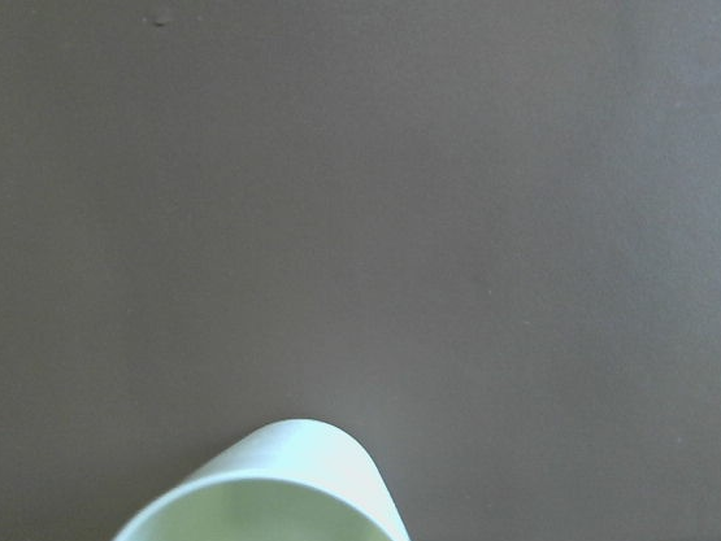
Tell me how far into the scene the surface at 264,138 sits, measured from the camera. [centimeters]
20.8 centimeters.

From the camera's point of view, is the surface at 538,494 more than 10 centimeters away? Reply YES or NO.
YES.

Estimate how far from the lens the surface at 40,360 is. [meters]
0.209 meters.

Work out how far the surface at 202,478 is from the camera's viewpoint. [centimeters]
16.9 centimeters.

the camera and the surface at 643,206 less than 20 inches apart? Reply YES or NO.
YES.

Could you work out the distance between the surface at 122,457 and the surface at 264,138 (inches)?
4.8 inches.

